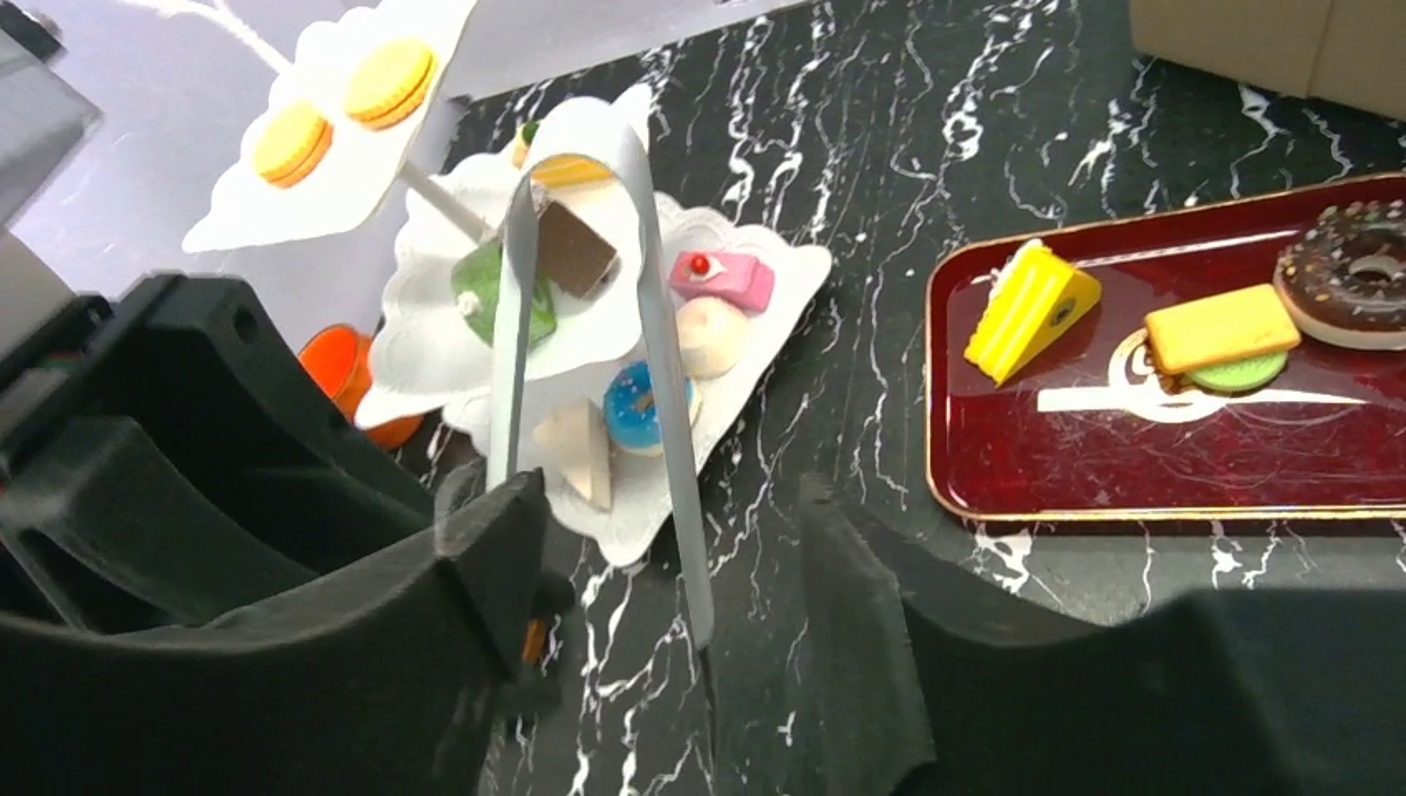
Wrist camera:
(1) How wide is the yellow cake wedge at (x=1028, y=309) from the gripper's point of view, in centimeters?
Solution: Approx. 4.4 centimeters.
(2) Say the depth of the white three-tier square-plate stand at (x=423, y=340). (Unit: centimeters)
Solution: Approx. 43.7 centimeters.
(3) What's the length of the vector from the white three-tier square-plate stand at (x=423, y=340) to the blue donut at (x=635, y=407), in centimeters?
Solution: Approx. 13.9 centimeters.
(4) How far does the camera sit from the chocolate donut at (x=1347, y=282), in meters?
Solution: Approx. 0.315 meters.
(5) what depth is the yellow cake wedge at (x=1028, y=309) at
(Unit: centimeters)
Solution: Approx. 37.9 centimeters.
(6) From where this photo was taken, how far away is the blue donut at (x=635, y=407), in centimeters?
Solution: Approx. 48.1 centimeters.
